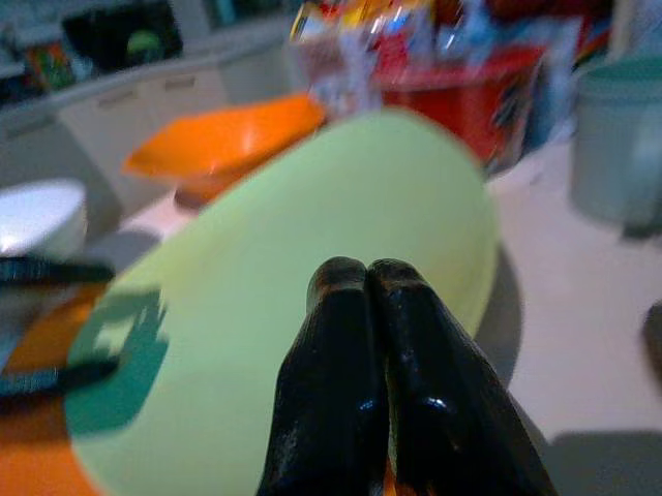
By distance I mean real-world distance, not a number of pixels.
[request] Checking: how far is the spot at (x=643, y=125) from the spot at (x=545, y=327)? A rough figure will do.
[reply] 4 in
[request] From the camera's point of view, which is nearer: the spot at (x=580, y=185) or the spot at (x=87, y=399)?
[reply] the spot at (x=87, y=399)
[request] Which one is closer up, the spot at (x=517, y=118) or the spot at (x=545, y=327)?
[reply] the spot at (x=545, y=327)
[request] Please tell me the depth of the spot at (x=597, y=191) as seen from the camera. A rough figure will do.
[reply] 9 in
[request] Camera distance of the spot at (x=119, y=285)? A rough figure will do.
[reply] 10 in
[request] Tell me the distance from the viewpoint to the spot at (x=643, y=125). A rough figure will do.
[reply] 8 in
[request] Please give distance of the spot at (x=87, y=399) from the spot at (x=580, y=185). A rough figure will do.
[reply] 11 in
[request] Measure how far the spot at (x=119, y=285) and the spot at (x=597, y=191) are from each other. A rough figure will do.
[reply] 11 in
